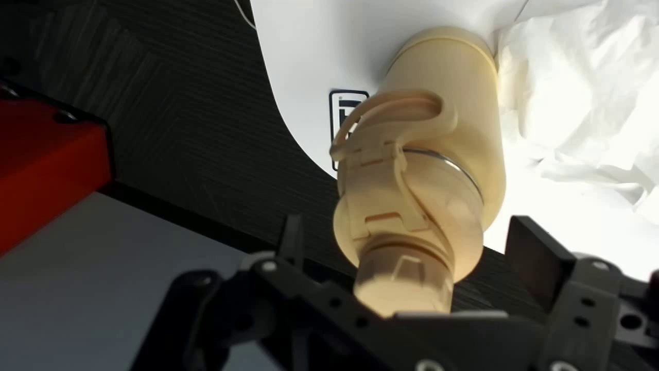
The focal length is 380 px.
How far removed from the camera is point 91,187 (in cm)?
177.7

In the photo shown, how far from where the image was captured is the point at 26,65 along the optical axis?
1.634 meters

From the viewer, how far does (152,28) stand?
1.360m

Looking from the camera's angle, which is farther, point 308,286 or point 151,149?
point 151,149

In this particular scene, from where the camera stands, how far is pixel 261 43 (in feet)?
1.298

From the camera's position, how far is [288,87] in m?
0.414

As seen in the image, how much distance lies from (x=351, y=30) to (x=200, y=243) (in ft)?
5.151

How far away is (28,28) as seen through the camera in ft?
4.996

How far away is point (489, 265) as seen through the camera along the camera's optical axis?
4.594 ft

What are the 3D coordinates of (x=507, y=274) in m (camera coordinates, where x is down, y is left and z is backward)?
(0.326, -0.650, -1.398)

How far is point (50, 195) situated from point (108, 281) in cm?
44.8

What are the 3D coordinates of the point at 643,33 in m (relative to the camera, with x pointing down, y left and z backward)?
(-0.105, -0.213, -0.259)

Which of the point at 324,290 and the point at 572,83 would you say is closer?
the point at 324,290

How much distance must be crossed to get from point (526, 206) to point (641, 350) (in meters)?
0.311

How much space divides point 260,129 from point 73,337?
100.7 cm

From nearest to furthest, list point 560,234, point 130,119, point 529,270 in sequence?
point 529,270, point 560,234, point 130,119

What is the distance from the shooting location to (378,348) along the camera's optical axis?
7.5cm

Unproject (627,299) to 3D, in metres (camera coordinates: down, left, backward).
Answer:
(0.033, -0.086, -0.111)

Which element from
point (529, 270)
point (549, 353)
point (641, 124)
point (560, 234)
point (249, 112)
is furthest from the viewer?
point (249, 112)

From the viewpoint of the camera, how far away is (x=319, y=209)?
1607 mm

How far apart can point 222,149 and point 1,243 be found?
916mm

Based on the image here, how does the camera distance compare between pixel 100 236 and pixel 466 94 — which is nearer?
pixel 466 94

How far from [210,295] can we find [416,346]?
0.055 meters
